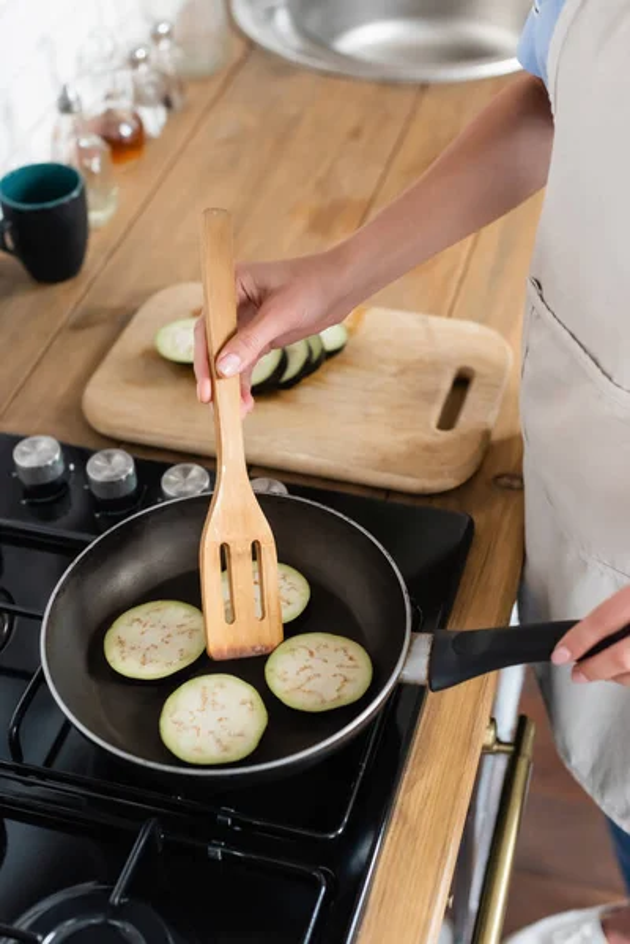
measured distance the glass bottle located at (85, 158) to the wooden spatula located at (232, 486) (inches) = 22.4
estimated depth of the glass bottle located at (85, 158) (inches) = 63.6
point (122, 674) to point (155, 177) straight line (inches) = 26.2
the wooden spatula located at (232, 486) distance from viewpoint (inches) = 46.1
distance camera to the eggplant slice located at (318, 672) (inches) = 46.1
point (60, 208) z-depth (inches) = 57.8
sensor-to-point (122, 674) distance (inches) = 46.6
